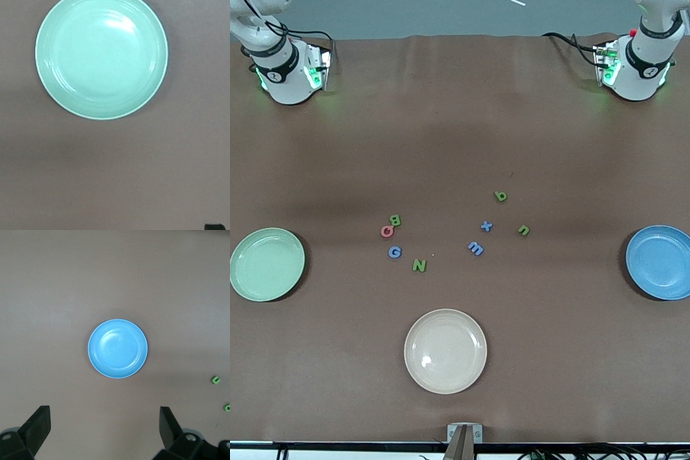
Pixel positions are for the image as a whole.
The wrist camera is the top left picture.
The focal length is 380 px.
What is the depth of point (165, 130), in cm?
60.7
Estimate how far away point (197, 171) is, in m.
0.616
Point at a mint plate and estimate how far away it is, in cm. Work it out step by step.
Pixel: (101, 52)
Opposite edges: (54, 6), (148, 100)
Size in pixels = √((148 - 54)² + (100 - 6)²) = 133 px
Physical size ≈ 19.8 cm
Depth = focal length × physical size / size in pixels = 380 × 19.8 / 133 = 56.6 cm
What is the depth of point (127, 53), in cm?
58.5
